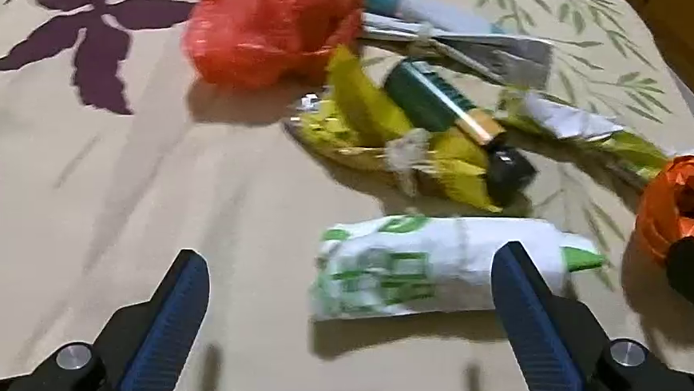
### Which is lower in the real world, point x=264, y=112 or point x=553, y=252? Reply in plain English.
The one that's lower is point x=264, y=112.

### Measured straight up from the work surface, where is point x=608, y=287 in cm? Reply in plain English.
Relative to the work surface, the height of point x=608, y=287 is 0.0 centimeters.

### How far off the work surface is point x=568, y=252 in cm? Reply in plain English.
Measured up from the work surface, point x=568, y=252 is at 2.5 centimeters.

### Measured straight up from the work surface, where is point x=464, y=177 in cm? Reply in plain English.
Measured up from the work surface, point x=464, y=177 is at 1.9 centimeters.

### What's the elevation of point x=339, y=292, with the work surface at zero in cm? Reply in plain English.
Relative to the work surface, the height of point x=339, y=292 is 1.8 centimeters.

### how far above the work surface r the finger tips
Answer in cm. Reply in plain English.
The tool tip's height over the work surface is 2.3 centimeters.

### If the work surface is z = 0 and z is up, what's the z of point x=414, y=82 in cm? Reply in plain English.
Measured up from the work surface, point x=414, y=82 is at 1.8 centimeters.

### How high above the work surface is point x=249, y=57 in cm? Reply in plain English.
Measured up from the work surface, point x=249, y=57 is at 2.2 centimeters.

